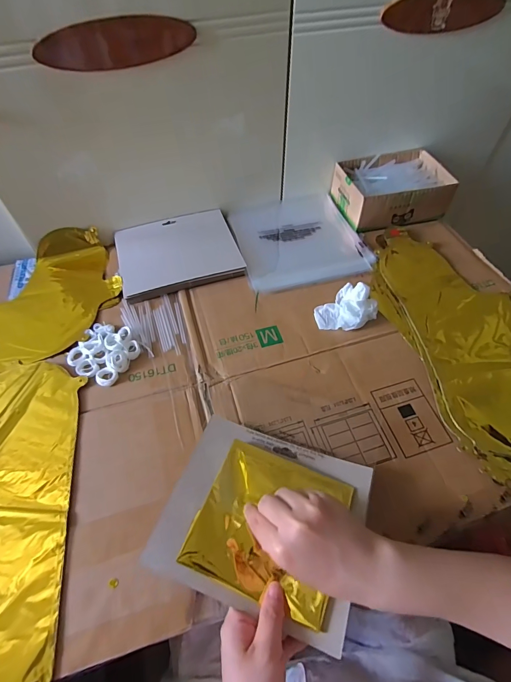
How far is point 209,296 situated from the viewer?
56.0 cm

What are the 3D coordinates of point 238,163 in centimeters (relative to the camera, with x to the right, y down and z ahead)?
(-3.3, -34.4, 68.5)

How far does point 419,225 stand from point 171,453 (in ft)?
1.94

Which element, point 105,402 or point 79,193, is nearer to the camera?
point 105,402

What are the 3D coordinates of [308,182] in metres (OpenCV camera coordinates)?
(0.106, -0.316, 0.704)

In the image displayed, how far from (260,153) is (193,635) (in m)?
0.78

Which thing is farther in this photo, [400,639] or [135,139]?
[135,139]

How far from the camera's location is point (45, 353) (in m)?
0.50

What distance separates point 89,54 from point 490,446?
2.259 feet

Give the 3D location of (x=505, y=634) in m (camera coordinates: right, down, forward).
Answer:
(0.204, 0.240, 0.288)

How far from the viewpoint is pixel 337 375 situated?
479 mm

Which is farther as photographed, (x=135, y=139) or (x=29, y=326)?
(x=135, y=139)

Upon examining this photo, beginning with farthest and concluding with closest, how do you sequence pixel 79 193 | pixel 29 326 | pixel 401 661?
pixel 79 193 → pixel 29 326 → pixel 401 661

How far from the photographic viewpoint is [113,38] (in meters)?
0.43

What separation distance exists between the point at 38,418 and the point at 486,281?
70.1 centimetres

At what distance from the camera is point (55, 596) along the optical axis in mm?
345

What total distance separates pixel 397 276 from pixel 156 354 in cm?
40.6

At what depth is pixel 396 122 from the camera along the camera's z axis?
0.69 metres

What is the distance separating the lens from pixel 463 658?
0.47 meters

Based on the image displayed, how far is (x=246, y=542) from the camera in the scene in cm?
34.6

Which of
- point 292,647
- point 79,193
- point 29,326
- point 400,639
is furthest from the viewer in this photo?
point 79,193

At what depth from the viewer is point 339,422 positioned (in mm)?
445

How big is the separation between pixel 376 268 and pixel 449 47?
0.43 metres
